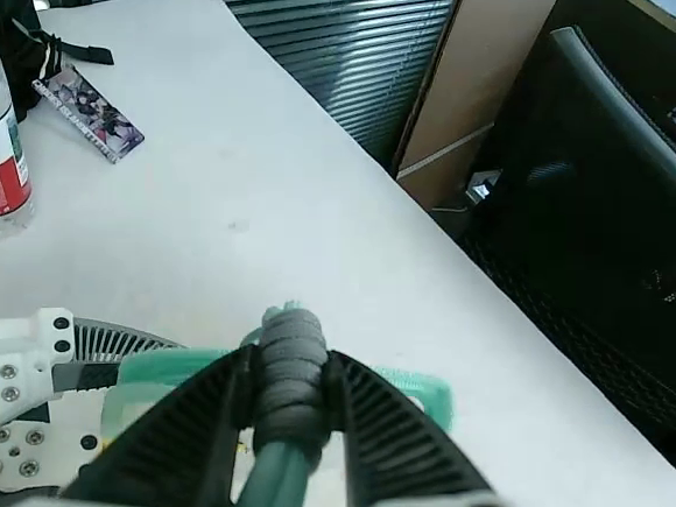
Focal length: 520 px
So how far away from us is the small printed card at (101, 124) in this picture? Answer: Approx. 19.8 in.
Let's figure out how wide the small printed card at (101, 124) is. Answer: Approx. 1.6 in.
